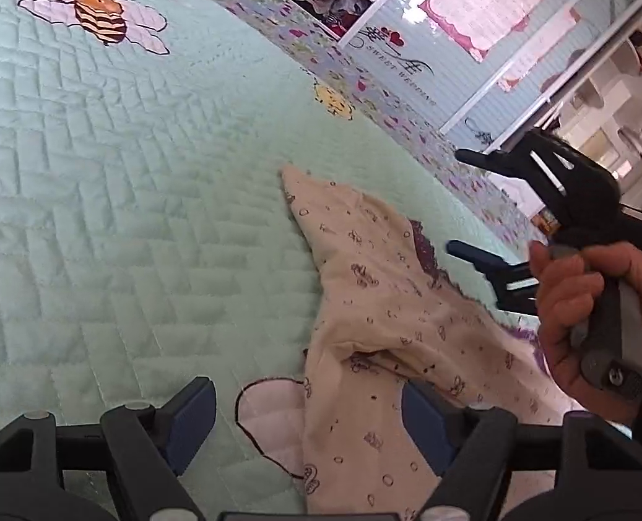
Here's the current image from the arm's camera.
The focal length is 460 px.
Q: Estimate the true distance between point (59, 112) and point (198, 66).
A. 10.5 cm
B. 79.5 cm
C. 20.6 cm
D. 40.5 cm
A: C
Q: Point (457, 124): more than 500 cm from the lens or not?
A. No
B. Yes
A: A
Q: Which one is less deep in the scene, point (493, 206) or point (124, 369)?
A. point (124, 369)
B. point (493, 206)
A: A
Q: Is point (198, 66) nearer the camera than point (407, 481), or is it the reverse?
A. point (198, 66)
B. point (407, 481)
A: B
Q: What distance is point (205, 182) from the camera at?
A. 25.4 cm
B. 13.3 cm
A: A
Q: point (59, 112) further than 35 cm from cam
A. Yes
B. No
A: B
